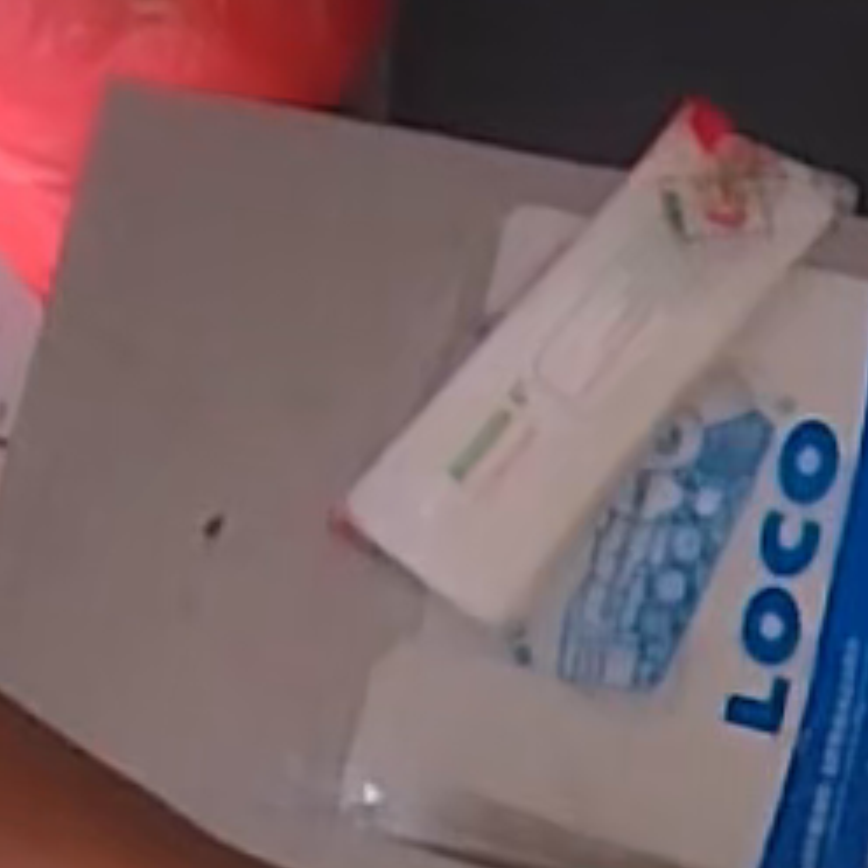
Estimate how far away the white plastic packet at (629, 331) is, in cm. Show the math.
Edge pixels: (768, 146), (418, 582)
Physical span: about 20.7 cm
Span in the image = sqrt((768 - 418)^2 + (582 - 146)^2) = 559 px
Focal length: about 2070 px
Distance from the camera = focal length * physical span / span in the image = 2070 * 20.7 / 559 = 76.7 cm
